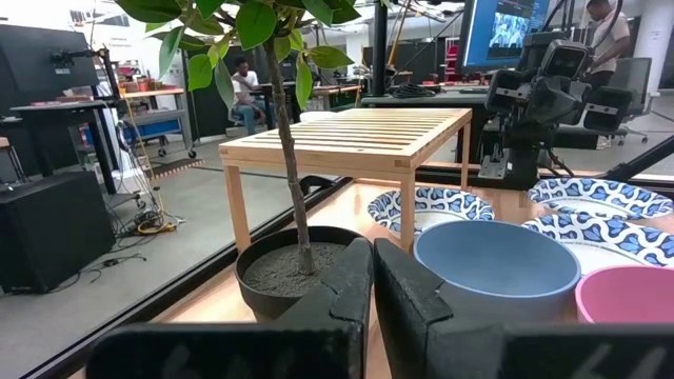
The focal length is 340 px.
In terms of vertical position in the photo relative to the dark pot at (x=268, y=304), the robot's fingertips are further up.
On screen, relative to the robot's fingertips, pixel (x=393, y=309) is lower.
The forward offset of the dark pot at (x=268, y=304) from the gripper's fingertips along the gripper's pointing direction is 10.6 cm.
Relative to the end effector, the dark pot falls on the left.
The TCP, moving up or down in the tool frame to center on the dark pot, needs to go 10.4 cm down.
